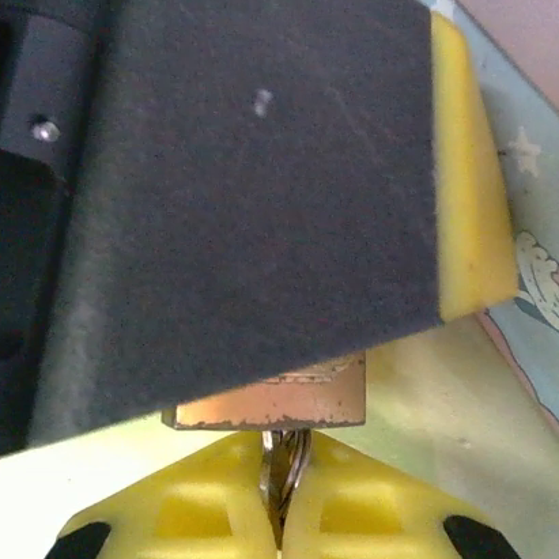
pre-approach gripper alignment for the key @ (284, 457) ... 0.0 inches right / 0.4 inches up.
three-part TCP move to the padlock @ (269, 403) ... 0.1 inches left / 1.1 inches up / 0.7 inches back.
